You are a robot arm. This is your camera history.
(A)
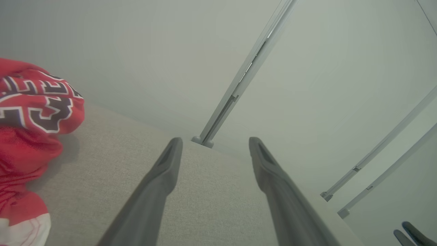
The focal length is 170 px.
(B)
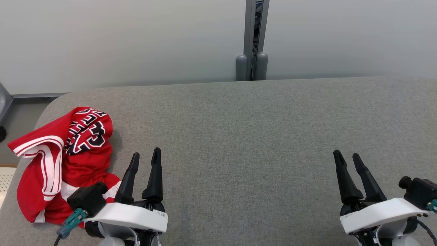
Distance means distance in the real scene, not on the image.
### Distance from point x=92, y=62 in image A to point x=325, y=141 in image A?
Approximately 1149 millimeters.

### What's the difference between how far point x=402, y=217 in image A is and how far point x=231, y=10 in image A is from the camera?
Approximately 238 millimeters.

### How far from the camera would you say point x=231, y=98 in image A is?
Approximately 750 millimeters.

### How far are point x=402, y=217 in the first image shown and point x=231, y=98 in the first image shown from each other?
Approximately 1095 millimeters.

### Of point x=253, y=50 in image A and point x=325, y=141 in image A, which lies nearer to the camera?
Point x=253, y=50 in image A.

